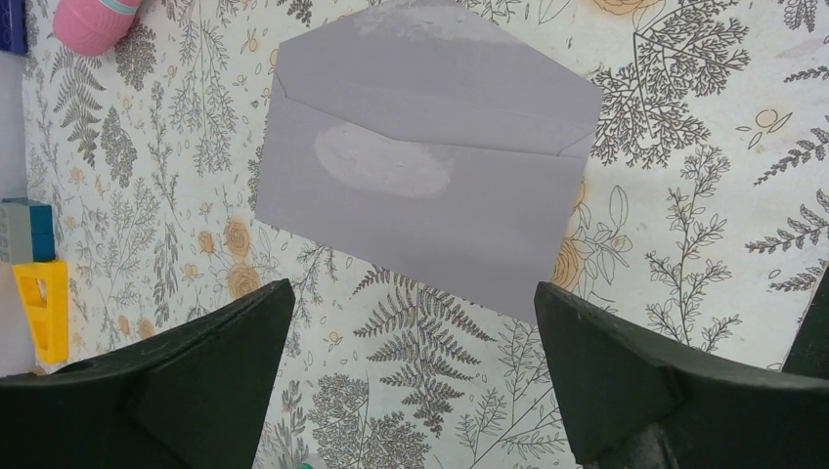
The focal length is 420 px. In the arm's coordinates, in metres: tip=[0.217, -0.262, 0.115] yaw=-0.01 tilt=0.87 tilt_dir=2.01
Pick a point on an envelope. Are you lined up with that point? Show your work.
Envelope: at (430, 134)
Where the gripper would land if it went straight down: (494, 253)
Error right in the image ≈ -0.040 m
Error up in the image ≈ 0.070 m
Image right, in the arm's axes = (cos(yaw), sin(yaw)) = (cos(-0.01), sin(-0.01)) = (1.000, -0.010)
Image up, in the arm's axes = (-sin(yaw), cos(yaw)) = (0.010, 1.000)
Move = error right × image right + error up × image up = -0.040 × (1.000, -0.010) + 0.070 × (0.010, 1.000) = (-0.039, 0.070) m
Goal = tip + move = (0.217, -0.262) + (-0.039, 0.070) = (0.178, -0.192) m
Length of the move = √((-0.039)² + 0.070²) = 0.080 m
Lined up (within 0.02 m)? 0.080 ≥ 0.02, so no
